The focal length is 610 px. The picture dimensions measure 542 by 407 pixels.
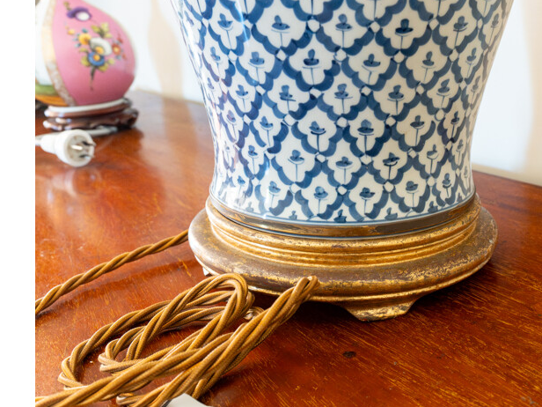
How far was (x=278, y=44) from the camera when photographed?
332 mm

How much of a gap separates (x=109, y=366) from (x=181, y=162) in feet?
1.58

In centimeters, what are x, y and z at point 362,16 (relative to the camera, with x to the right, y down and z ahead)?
(5, -10, 31)

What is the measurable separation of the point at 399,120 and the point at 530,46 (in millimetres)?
294

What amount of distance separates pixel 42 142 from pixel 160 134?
0.58 ft

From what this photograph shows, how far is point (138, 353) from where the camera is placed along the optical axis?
0.36m

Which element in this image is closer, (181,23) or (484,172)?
(181,23)

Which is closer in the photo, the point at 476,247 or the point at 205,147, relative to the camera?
the point at 476,247

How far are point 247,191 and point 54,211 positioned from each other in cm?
33

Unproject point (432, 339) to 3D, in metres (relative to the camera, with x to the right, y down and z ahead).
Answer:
(0.10, 0.08, 0.35)

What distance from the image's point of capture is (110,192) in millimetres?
700

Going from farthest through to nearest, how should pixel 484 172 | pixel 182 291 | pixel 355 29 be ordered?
pixel 484 172 → pixel 182 291 → pixel 355 29

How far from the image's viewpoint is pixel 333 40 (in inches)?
12.7

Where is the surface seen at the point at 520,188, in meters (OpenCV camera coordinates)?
(0.25, -0.01, 0.59)

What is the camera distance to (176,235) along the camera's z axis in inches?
20.7

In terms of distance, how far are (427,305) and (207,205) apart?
178mm

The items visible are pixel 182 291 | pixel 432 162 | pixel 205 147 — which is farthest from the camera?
pixel 205 147

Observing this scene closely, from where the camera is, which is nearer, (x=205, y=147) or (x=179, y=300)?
(x=179, y=300)

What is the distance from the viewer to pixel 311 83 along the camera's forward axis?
13.3 inches

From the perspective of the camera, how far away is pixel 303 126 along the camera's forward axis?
13.9 inches

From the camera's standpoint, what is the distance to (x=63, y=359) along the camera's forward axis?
1.18 ft

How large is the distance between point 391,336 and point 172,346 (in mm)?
127

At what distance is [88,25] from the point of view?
0.92 meters
